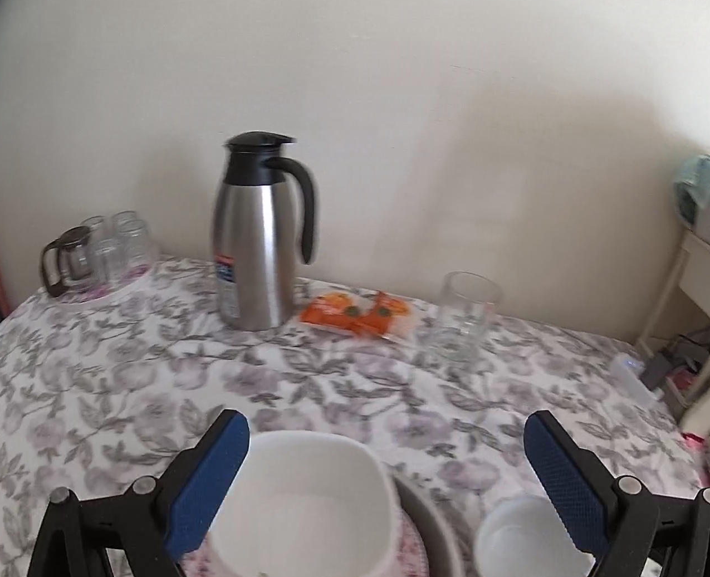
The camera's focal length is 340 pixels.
[request] Estimate depth: the smaller white bowl seen at (525, 553).
a) 0.062 m b) 0.225 m c) 0.033 m d) 0.119 m
[reply] b) 0.225 m
[request] How far is the wider dark-rimmed plate seen at (441, 542) away from the orange snack packet seen at (358, 313)?
a) 0.341 m b) 0.616 m
[reply] a) 0.341 m
[request] depth of the orange snack packet seen at (358, 313)
a) 0.309 m b) 0.499 m
[reply] b) 0.499 m
